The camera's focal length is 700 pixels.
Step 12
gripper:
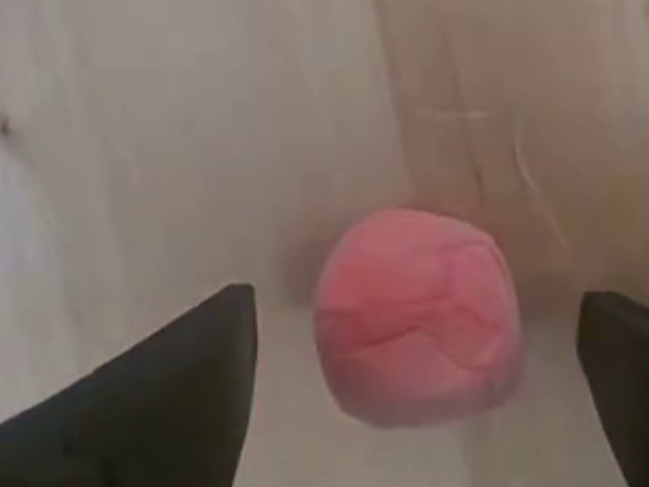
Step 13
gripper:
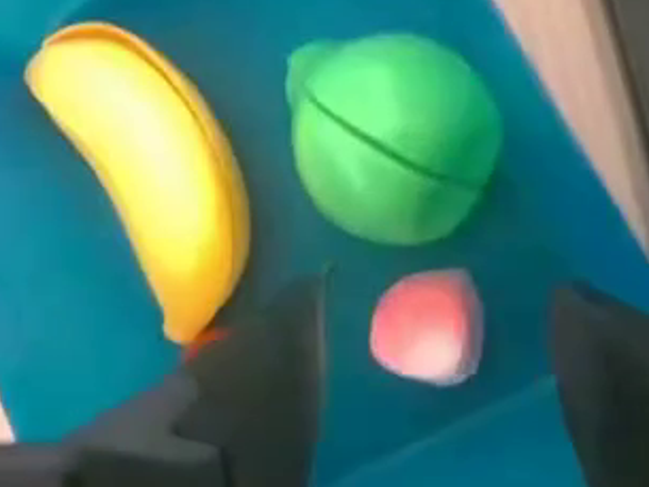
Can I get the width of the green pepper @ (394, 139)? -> Approximately 2 inches
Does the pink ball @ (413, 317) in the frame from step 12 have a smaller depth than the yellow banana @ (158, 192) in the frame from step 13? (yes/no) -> Yes
